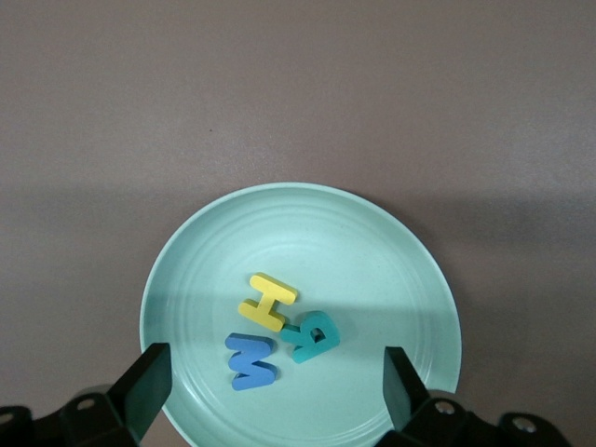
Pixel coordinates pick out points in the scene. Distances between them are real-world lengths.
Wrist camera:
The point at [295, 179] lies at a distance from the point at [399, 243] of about 0.077 meters.
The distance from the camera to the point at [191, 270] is 0.240 meters.
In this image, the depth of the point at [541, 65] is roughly 0.209 meters.
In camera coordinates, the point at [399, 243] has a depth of 0.213 meters.
